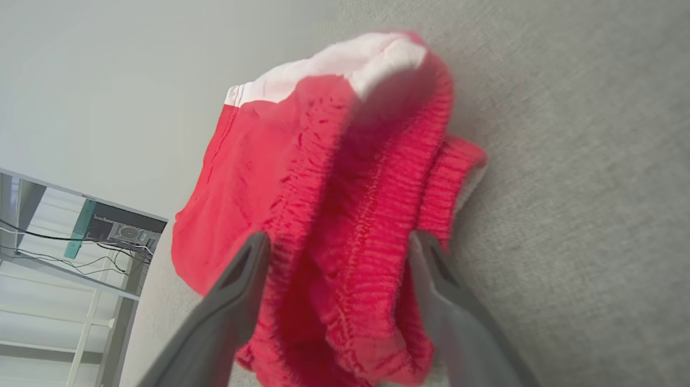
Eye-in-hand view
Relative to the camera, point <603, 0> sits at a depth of 0.103 m.
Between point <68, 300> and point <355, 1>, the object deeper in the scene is point <68, 300>.
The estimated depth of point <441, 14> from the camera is 0.166 m.
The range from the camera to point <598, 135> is 0.093 m.
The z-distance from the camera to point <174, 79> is 0.693 m.
